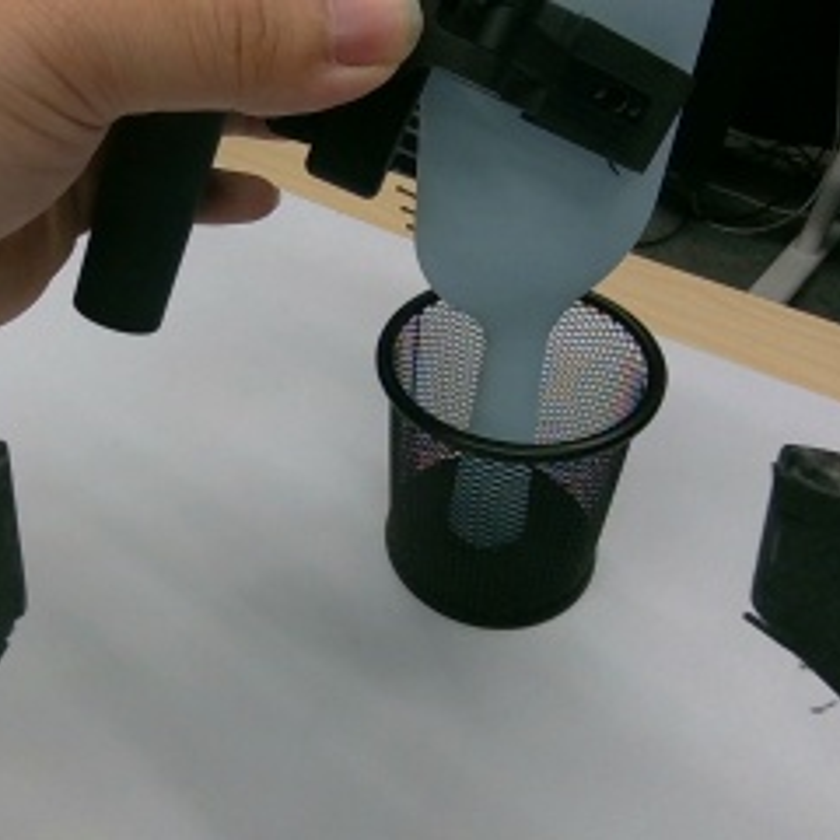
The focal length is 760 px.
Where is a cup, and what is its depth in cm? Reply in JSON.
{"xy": [502, 502], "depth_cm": 23.5}
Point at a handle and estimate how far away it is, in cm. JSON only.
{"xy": [162, 145], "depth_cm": 18.1}
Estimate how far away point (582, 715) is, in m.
0.257
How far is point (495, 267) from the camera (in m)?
0.206
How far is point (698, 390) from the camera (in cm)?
36.8
